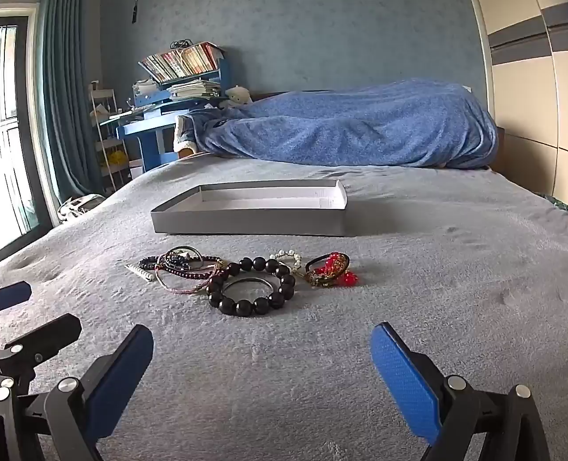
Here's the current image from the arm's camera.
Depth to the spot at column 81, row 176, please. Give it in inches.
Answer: 64.7 in from the camera.
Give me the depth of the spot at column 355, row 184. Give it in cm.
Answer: The depth is 62.7 cm.
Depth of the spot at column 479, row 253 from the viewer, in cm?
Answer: That's 29.0 cm.
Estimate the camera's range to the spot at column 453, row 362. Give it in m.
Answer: It's 0.147 m away.
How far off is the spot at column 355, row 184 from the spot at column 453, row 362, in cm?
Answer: Looks like 52.2 cm.
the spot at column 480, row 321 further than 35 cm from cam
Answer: No
